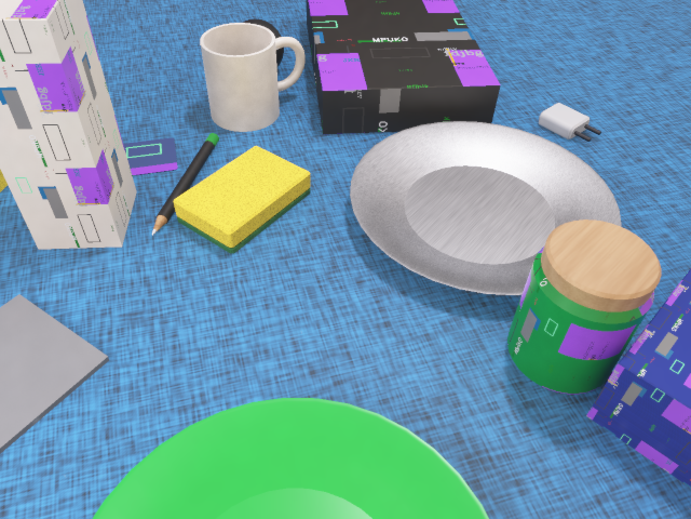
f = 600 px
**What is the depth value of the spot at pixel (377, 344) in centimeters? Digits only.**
43.5

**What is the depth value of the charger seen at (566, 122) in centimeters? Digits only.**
61.7

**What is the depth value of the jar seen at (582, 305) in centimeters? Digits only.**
34.9

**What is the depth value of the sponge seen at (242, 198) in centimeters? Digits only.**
50.6

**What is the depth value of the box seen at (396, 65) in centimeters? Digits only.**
62.1

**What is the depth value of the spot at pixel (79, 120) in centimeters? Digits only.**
41.1

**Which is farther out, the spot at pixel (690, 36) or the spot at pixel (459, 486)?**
spot at pixel (690, 36)

